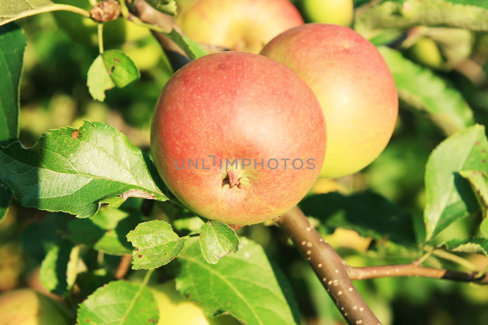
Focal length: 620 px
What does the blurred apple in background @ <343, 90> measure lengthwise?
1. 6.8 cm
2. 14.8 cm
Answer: 1
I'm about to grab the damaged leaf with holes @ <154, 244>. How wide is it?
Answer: 2.0 cm.
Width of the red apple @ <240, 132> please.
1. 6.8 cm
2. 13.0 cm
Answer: 1
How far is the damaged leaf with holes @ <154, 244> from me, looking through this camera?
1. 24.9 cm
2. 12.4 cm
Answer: 1
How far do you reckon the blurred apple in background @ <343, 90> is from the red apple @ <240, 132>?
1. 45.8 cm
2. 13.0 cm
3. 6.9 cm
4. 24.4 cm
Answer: 3
